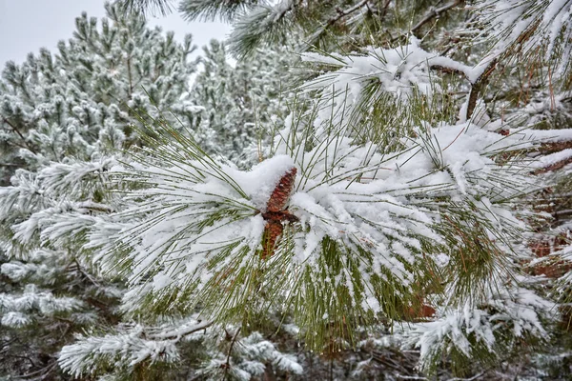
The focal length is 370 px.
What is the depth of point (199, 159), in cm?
33.0
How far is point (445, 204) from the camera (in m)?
0.347
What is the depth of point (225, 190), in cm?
32.6
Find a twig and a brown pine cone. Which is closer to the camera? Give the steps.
Twig: at (480, 87), depth: about 47.8 cm
Brown pine cone: at (281, 191), depth: about 32.0 cm
Depths: 32.0 < 47.8
Closer to the camera: brown pine cone
